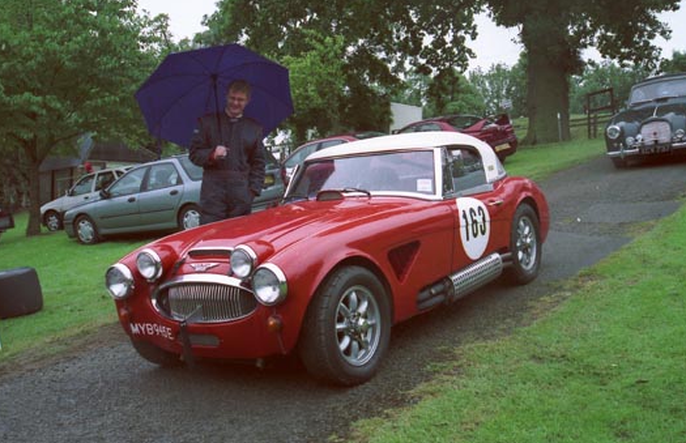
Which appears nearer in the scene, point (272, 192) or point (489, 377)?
point (489, 377)

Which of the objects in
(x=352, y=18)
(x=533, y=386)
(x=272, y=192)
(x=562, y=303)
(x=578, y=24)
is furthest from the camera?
(x=352, y=18)

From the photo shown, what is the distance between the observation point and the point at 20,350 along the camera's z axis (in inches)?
228

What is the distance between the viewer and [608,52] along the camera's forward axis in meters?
25.7

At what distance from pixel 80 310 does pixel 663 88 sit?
12.7 metres

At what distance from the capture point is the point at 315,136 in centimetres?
4055

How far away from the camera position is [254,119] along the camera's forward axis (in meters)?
6.18

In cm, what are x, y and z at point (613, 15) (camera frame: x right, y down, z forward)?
(987, -754, 2374)

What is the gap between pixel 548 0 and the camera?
23838 millimetres

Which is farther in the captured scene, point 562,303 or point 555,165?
point 555,165

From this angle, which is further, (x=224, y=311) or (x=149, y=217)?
(x=149, y=217)

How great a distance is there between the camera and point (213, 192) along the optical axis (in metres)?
5.92

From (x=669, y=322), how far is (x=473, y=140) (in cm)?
234

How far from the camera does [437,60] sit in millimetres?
29072

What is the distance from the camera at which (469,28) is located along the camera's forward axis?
2770cm

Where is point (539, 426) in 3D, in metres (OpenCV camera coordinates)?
(0.99, 1.03, 3.27)

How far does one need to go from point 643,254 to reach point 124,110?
48.4 ft

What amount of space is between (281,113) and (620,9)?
20951 mm

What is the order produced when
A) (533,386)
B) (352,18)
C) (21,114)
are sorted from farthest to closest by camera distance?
(352,18) → (21,114) → (533,386)

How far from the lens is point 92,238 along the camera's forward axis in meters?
14.2

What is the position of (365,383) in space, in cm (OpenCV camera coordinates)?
(14, 103, 414)

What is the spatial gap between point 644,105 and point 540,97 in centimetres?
1309

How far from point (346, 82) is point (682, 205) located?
27655 millimetres
